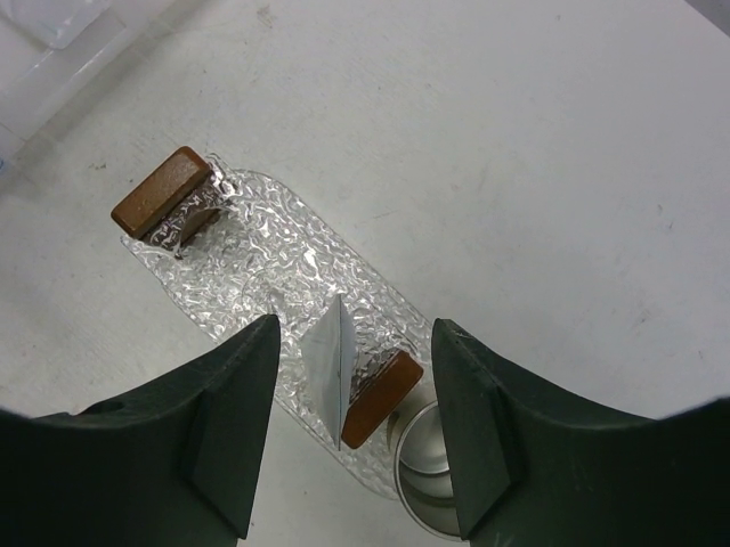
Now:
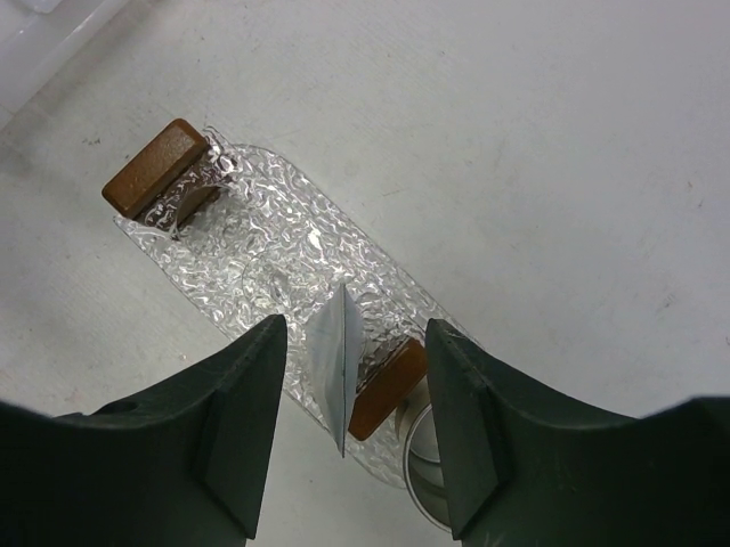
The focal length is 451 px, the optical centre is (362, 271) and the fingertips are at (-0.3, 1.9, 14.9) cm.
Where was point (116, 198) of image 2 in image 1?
[125, 220]
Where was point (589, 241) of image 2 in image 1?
[568, 260]
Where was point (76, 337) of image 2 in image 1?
[79, 354]
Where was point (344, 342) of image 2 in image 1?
[340, 347]
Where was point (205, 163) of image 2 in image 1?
[208, 187]
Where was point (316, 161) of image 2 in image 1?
[311, 185]
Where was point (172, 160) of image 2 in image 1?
[178, 184]
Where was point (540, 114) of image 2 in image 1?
[521, 142]
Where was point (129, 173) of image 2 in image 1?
[137, 197]
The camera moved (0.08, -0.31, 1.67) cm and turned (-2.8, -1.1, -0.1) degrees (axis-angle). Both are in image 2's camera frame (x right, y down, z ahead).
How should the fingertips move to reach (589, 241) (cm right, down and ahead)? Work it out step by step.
In image 1: (568, 260)
Lens distortion: small
Without the rotation = (568, 260) rotated by (2.8, 1.1, 0.1) degrees = (579, 238)
Disparity in x = 579 − 589 = -10 px
Pixels from centre = 579 − 362 = 217 px
Depth = (focal length × move right − pixels from centre × move ahead) / disparity = (451 × 0.08 − 217 × 1.67) / (-10) = (36.08 − 362.39) / (-10) = -326.31 / (-10) = 32.6 cm
Right of the camera ≈ 16.5 cm
Down from the camera ≈ -2.3 cm
Offset = (right, down, depth) − fingertips = (16.5, -2.3, 32.6) − (-0.3, 1.9, 14.9) = (16.8, -4.2, 17.7) cm
Between the fingers? no
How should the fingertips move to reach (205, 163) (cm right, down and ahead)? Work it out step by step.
In image 1: (208, 187)
Lens distortion: small
Without the rotation = (208, 187) rotated by (2.8, 1.1, 0.1) degrees = (216, 164)
Disparity in x = 216 − 205 = 11 px
Pixels from centre = 216 − 362 = -146 px
Depth = (focal length × move right − pixels from centre × move ahead) / disparity = (451 × 0.08 − (-146) × 1.67) / 11 = (36.08 − (-243.82)) / 11 = 279.9 / 11 = 25.4 cm
Right of the camera = (x − centre x) × depth / focal length = (205 − 362) × 25.4 / 451 = -8.8 cm
Down from the camera = (y − centre y) × depth / focal length = (163 − 271) × 25.4 / 451 = -6.1 cm
Offset = (right, down, depth) − fingertips = (-8.8, -6.1, 25.4) − (-0.3, 1.9, 14.9) = (-8.5, -8.0, 10.5) cm
Between the fingers? no
